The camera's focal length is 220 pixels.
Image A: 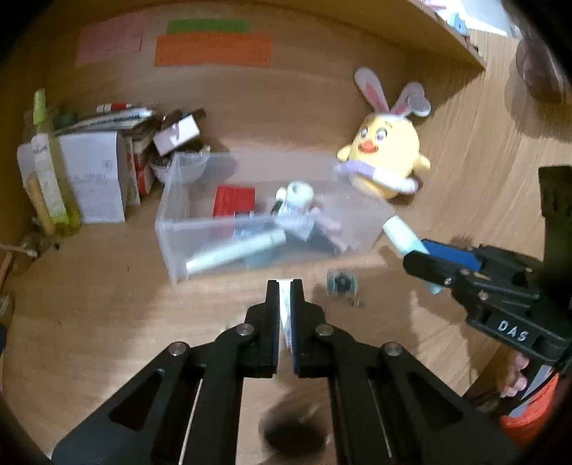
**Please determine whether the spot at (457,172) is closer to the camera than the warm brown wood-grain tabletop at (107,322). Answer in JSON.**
{"result": false}

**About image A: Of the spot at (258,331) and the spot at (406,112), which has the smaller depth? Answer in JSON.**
{"result": "spot at (258,331)"}

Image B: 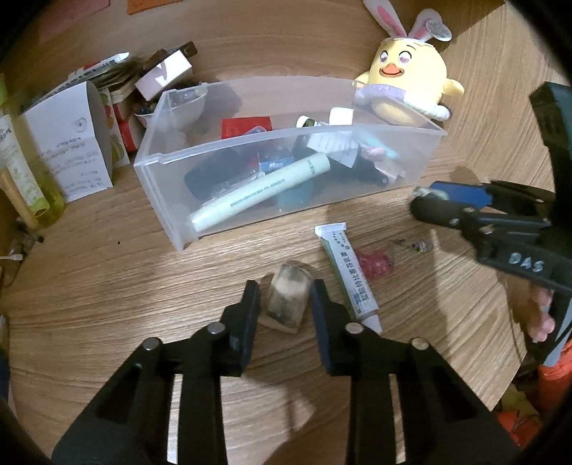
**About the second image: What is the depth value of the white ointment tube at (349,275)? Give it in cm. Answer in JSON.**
{"result_cm": 13.1}

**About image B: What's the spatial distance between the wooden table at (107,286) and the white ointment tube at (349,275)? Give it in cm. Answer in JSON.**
{"result_cm": 17.7}

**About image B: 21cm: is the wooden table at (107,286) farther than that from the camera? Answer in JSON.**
{"result": false}

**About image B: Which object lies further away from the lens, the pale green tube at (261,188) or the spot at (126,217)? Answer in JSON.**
{"result": "spot at (126,217)"}

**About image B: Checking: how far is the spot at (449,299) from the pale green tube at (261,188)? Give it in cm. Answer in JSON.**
{"result_cm": 16.6}

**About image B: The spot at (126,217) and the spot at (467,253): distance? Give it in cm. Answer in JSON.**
{"result_cm": 33.0}

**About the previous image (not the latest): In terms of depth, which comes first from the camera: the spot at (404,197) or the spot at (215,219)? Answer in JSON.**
{"result": "spot at (215,219)"}

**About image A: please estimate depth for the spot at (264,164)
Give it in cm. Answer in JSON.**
{"result_cm": 32.0}

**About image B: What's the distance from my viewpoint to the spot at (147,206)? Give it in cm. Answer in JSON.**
{"result_cm": 17.8}

